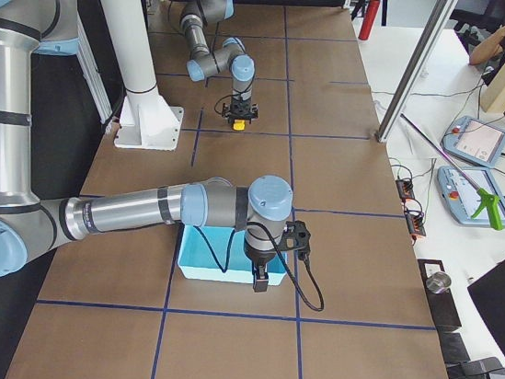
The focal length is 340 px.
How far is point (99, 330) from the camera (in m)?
0.989
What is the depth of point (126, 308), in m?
1.027
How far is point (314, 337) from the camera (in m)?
0.978
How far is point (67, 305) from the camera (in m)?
1.030
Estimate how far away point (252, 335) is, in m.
0.981
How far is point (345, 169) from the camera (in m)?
1.354
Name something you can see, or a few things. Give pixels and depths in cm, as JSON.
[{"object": "black box under cup", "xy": [443, 310], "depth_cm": 106.2}, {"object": "black monitor edge", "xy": [498, 295], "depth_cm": 90.2}, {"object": "aluminium frame post", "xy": [414, 73], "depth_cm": 117.4}, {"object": "small metal cup", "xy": [439, 281], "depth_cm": 109.1}, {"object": "orange black connector block", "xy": [415, 220], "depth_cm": 128.5}, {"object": "red fire extinguisher", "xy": [371, 13], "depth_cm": 200.2}]
